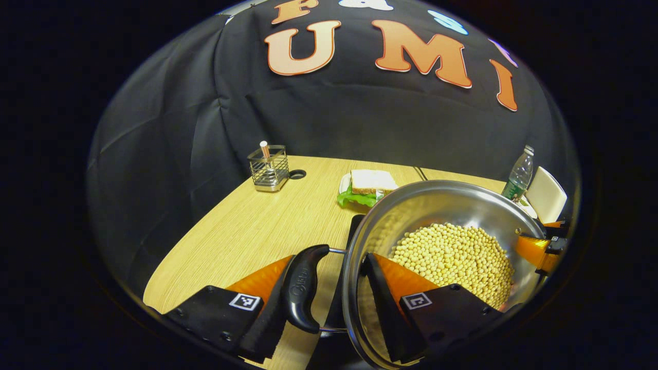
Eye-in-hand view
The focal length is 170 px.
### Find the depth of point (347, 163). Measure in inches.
19.6 inches

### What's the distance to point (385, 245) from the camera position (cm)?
17.5 centimetres

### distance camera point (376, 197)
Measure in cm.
30.7 centimetres

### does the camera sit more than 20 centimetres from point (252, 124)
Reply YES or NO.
YES

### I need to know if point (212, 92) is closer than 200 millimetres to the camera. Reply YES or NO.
NO

